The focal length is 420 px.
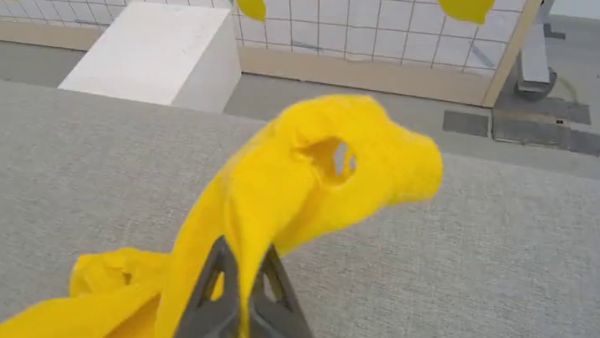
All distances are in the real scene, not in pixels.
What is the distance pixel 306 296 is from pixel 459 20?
0.62 metres

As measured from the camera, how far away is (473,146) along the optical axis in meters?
0.76

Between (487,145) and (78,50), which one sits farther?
(78,50)

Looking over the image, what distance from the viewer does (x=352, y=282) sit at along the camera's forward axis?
21.2 centimetres

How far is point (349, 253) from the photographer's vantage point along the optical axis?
22.3cm

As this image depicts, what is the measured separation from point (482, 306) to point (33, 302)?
22.8 centimetres

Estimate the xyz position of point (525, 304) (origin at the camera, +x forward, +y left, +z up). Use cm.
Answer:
(20.8, -10.6, -6.5)

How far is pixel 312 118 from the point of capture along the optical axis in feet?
0.40

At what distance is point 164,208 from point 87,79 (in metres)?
0.56

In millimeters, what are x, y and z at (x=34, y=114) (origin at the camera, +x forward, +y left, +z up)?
(305, 211, 45)

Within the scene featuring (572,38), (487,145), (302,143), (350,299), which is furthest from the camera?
(572,38)

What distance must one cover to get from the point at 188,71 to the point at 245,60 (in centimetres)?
21.2

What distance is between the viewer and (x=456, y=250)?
228mm

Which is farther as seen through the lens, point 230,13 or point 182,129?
point 230,13

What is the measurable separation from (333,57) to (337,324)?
2.211ft

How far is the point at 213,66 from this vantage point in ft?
2.48

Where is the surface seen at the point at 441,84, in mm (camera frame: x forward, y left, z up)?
(795, -245, 146)

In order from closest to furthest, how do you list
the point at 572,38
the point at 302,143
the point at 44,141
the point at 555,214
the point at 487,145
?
the point at 302,143
the point at 555,214
the point at 44,141
the point at 487,145
the point at 572,38

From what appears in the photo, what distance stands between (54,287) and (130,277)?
0.172 ft

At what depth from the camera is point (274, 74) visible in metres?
0.87

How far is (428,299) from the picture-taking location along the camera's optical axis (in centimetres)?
20.7

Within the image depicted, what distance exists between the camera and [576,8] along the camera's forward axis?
2.726ft

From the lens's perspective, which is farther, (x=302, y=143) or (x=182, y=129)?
(x=182, y=129)
